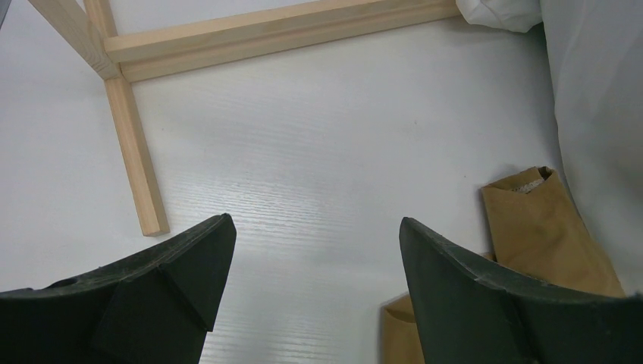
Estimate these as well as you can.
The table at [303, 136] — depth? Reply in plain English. 28.9 centimetres.
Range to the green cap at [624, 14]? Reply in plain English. I can't see the green cap here.
